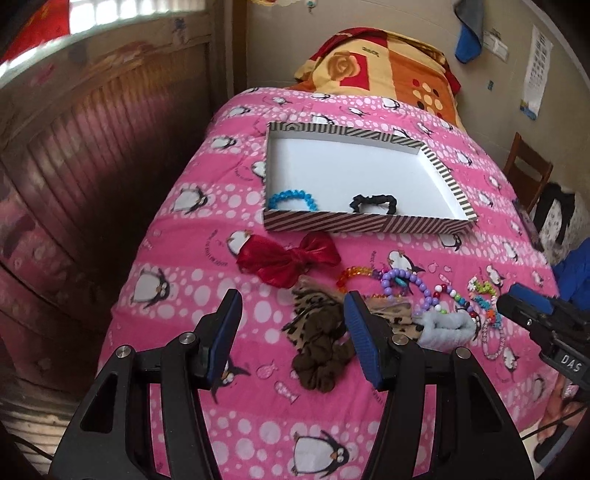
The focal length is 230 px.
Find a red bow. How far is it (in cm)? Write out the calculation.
Position in the image: (288, 259)
Edge pixels: (236, 259), (340, 260)
Size in pixels = sqrt((340 - 236)^2 + (260 - 259)^2) = 104 px
Actual size ≈ 10.8 cm
Depth = focal length * actual size / size in pixels = 230 * 10.8 / 104 = 23.9 cm
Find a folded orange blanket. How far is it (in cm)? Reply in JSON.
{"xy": [380, 70], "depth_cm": 51.0}
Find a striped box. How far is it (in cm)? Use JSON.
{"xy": [369, 223], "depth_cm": 26.4}
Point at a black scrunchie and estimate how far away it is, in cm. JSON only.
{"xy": [374, 201], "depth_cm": 30.4}
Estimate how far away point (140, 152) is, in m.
0.350
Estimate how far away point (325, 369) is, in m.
0.166
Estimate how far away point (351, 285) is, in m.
0.238
